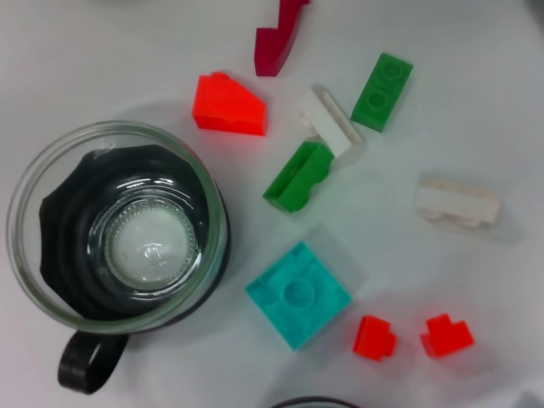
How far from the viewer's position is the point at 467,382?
213 millimetres

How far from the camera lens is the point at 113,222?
229 mm

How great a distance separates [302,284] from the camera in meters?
0.22

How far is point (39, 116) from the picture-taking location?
9.69 inches

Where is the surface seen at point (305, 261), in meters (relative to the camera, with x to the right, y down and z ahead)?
(0.012, 0.024, 0.221)

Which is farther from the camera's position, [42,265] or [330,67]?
[330,67]

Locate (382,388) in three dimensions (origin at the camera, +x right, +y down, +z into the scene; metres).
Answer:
(0.043, 0.075, 0.213)

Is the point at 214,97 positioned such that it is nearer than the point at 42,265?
No

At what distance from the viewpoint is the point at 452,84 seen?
242 mm

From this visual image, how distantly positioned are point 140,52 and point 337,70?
0.10 meters

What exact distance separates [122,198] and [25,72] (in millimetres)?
85

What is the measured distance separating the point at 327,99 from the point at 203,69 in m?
0.06

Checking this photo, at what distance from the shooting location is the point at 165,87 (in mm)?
247

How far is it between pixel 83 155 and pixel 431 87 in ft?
0.52

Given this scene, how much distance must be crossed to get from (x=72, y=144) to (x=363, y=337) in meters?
0.14

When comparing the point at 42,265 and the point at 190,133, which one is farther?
the point at 190,133

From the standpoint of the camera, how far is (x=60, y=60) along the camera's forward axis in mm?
252

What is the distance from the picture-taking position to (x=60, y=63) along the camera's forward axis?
0.25 metres

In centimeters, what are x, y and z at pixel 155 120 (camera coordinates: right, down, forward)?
(-5.7, -4.0, 24.3)

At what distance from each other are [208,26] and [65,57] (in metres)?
0.07

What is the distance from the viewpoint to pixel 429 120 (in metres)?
0.24
